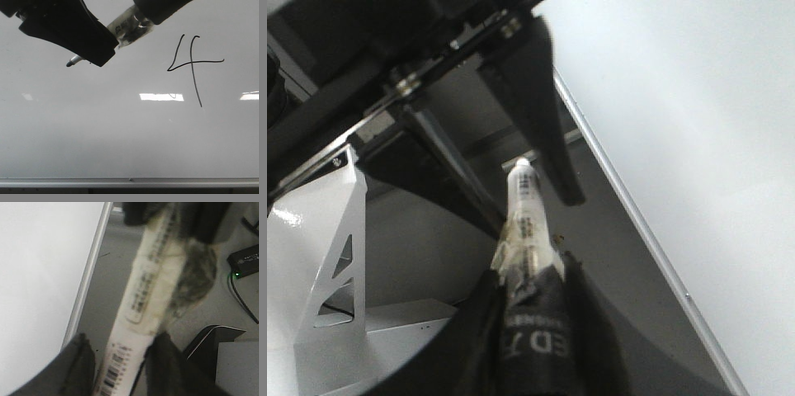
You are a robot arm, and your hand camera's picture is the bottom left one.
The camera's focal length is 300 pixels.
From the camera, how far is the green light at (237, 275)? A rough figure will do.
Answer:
116cm
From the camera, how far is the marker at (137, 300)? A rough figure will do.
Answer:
9cm
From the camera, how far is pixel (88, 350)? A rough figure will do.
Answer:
11cm
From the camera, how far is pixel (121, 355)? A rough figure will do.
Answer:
10cm
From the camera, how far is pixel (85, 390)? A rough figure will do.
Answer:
10cm
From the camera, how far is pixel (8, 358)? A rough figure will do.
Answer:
33cm
